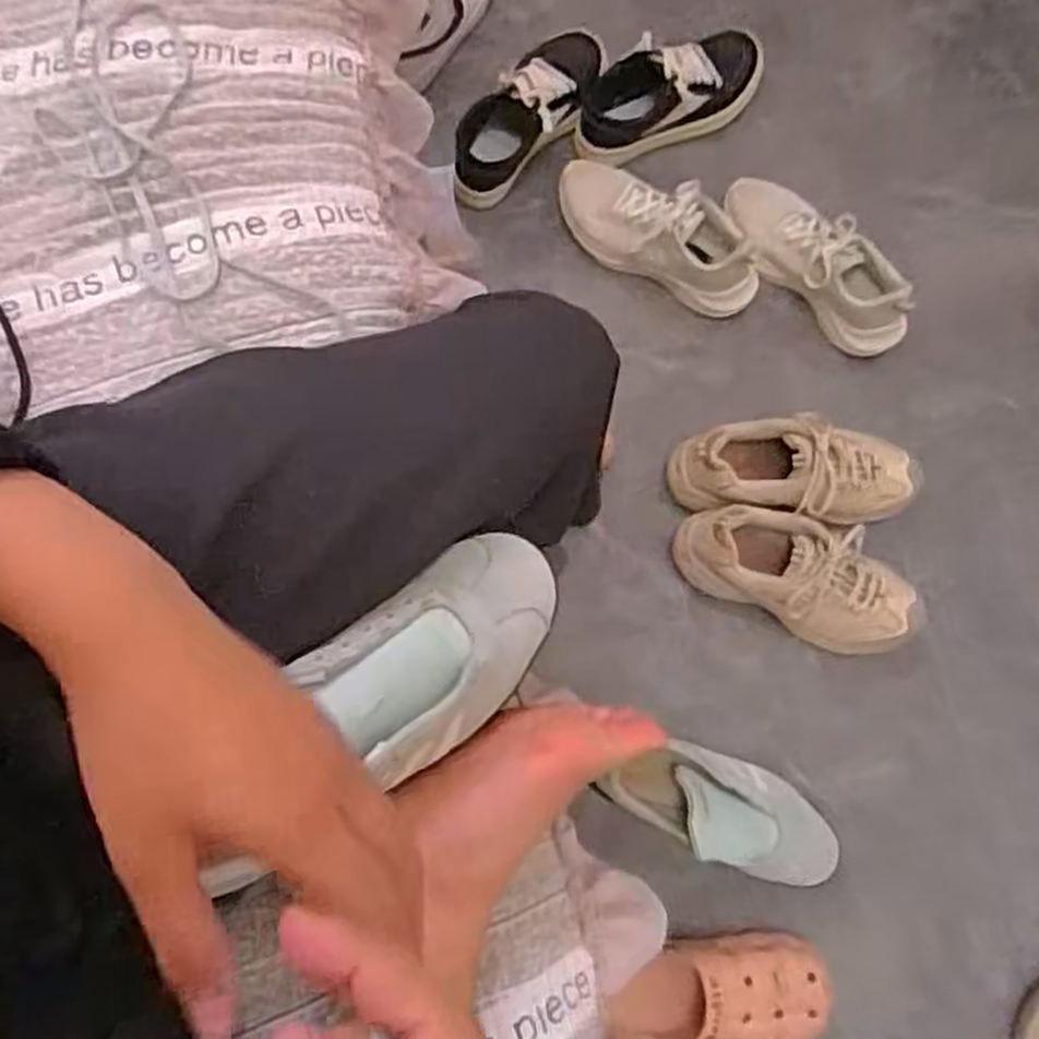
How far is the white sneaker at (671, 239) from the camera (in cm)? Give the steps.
Edge pixels: (560, 177), (759, 278)
True size parallel to the image plane: about 25.5 cm
Size in pixels = sqrt((759 - 560)^2 + (278 - 177)^2) = 223 px
Focal length: about 870 px
Distance = focal length * true size / size in pixels = 870 * 25.5 / 223 = 99.5 cm
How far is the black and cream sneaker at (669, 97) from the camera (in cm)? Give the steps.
Edge pixels: (577, 119), (763, 53)
True size parallel to the image plane: about 23.5 cm
Size in pixels = sqrt((763 - 577)^2 + (119 - 53)^2) = 197 px
Distance = focal length * true size / size in pixels = 870 * 23.5 / 197 = 103.8 cm
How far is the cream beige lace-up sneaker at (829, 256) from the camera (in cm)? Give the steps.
Edge pixels: (737, 179), (904, 338)
True size parallel to the image plane: about 26.2 cm
Size in pixels = sqrt((904 - 737)^2 + (338 - 179)^2) = 231 px
Distance = focal length * true size / size in pixels = 870 * 26.2 / 231 = 98.7 cm
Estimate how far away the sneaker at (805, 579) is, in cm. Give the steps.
Edge pixels: (688, 516), (919, 626)
True size parallel to the image plane: about 26.8 cm
Size in pixels = sqrt((919 - 688)^2 + (626 - 516)^2) = 256 px
Distance = focal length * true size / size in pixels = 870 * 26.8 / 256 = 91.1 cm
